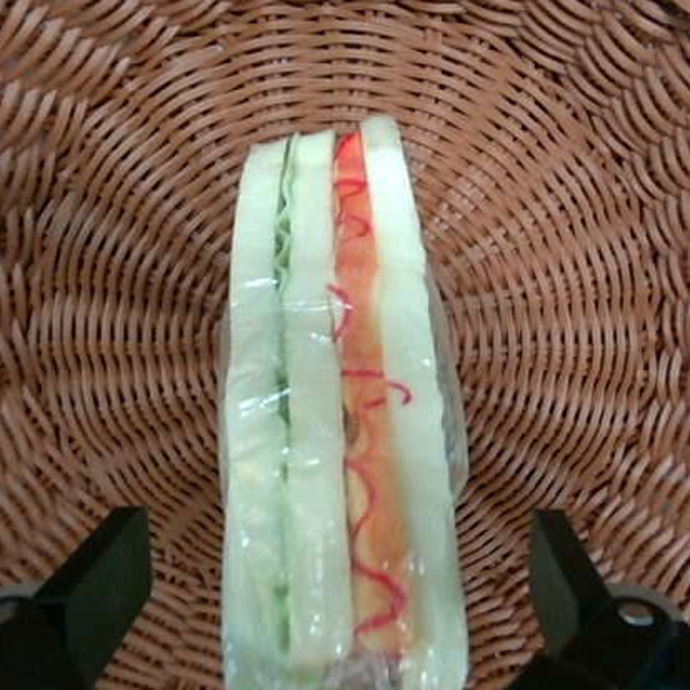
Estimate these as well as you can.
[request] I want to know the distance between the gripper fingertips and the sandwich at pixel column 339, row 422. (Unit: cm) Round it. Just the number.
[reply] 4
